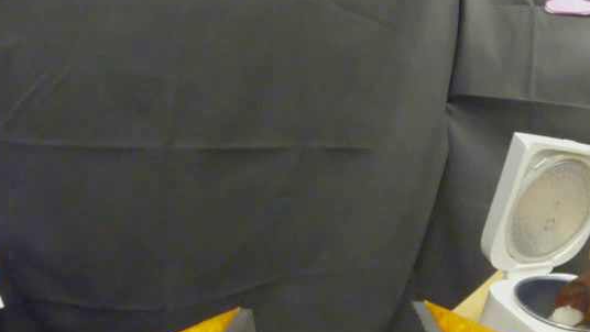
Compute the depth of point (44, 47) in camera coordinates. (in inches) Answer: 18.1 in.
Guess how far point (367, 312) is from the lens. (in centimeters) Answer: 107.1 cm.
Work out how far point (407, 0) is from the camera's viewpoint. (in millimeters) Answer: 979 mm.
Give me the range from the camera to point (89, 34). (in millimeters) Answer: 505 mm.
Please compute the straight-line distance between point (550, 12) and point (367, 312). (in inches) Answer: 53.3 in.
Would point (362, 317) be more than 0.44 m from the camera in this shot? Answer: Yes.
